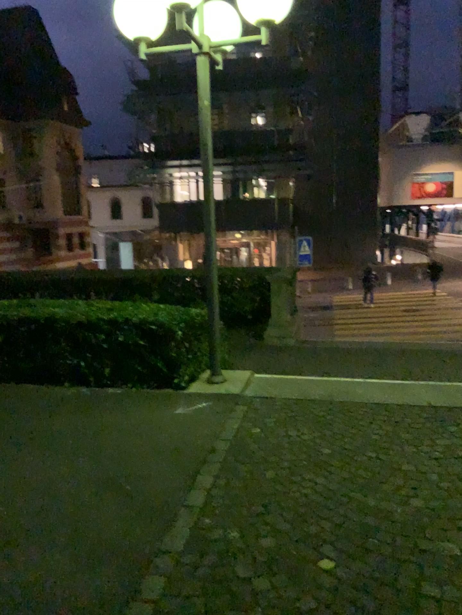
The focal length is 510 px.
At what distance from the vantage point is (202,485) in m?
3.22

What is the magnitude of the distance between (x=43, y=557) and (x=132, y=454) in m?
1.19

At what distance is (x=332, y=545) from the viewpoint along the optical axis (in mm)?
2578

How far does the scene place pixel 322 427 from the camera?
4.11m

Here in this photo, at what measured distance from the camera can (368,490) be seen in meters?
3.12

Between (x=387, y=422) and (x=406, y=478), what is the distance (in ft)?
3.04

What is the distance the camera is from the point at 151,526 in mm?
2777

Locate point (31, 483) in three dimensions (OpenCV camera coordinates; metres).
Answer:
(-1.29, 1.18, 3.33)

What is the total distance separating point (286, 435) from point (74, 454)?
5.22 ft

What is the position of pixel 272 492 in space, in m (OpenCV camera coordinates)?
(0.25, 1.17, 3.12)

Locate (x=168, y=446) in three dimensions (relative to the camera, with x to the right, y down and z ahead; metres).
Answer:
(-0.46, 1.08, 3.80)

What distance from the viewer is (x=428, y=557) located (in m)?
2.47

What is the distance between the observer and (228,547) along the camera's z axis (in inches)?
101

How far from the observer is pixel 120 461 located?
3.59 metres

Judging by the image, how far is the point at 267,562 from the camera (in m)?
2.46
